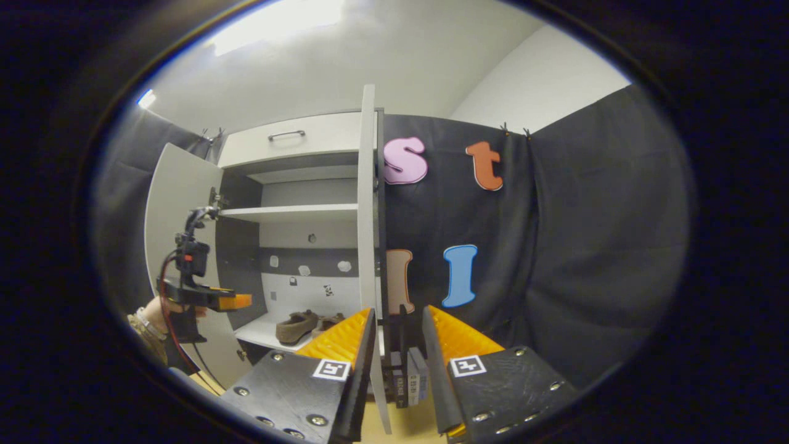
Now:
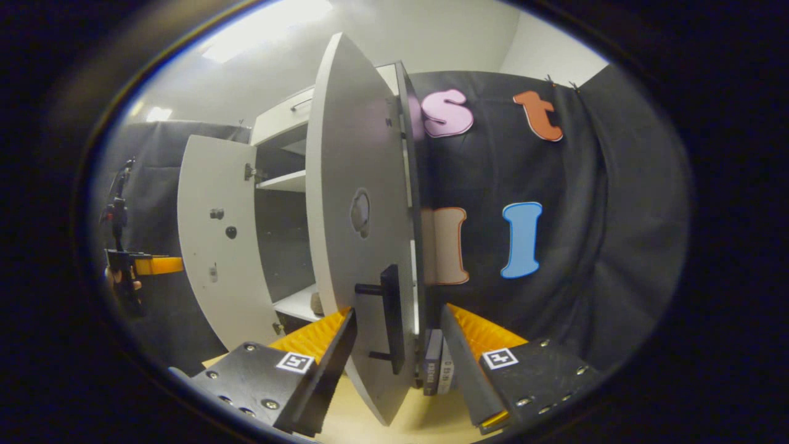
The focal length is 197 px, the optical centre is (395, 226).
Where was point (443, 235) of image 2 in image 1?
[392, 274]
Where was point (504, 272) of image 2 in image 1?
[445, 302]
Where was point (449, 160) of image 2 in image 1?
[401, 206]
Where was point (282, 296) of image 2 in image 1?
[240, 324]
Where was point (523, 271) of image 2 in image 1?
[461, 301]
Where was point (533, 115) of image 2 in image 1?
[480, 165]
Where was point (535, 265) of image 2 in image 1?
[471, 295]
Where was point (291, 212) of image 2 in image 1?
[244, 243]
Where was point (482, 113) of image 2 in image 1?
[435, 163]
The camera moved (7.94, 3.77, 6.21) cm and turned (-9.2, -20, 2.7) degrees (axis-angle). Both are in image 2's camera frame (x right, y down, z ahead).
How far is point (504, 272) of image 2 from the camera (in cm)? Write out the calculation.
Match in image 1: (445, 302)
Lens distortion: too large to triangulate
Estimated depth ≈ 54.9 cm
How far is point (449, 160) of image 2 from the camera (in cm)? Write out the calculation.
Match in image 1: (401, 206)
Lens distortion: too large to triangulate
Estimated depth ≈ 55.5 cm
